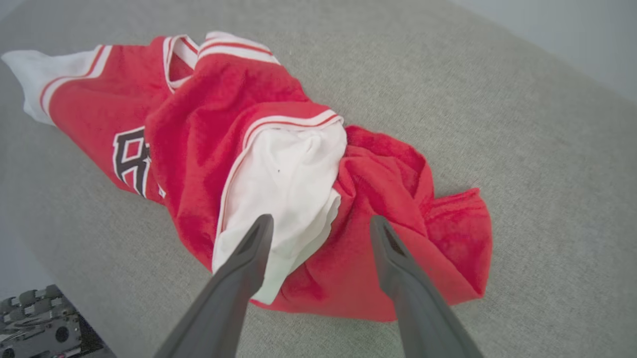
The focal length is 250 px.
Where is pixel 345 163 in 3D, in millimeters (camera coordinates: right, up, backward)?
(15, 19, -134)

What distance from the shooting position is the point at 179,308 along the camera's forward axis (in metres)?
0.187

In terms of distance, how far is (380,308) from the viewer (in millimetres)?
132

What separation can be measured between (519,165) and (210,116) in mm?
237

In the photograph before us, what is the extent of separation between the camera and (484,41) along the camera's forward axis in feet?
0.800

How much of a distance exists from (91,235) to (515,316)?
0.346 meters

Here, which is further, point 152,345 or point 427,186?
point 152,345

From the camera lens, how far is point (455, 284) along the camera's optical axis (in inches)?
4.86

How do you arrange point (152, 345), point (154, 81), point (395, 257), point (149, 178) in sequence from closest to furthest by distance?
point (395, 257)
point (149, 178)
point (152, 345)
point (154, 81)

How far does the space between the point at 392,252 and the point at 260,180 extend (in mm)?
88

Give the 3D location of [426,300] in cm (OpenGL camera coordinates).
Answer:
(3.0, -2.9, -6.9)

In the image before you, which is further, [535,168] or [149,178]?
[535,168]

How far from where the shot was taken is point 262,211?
0.137 m

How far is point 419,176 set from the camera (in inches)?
6.42

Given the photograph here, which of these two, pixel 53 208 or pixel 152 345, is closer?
pixel 152 345

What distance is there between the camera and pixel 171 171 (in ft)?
0.489

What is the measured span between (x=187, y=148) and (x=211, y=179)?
24 mm

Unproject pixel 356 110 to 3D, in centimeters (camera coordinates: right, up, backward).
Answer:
(3.2, 7.5, -21.1)

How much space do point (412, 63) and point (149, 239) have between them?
0.921ft

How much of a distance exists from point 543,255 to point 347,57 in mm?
230

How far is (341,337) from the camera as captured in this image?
0.559ft

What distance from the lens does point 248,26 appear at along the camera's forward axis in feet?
0.806

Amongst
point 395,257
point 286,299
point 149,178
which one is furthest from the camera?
point 149,178
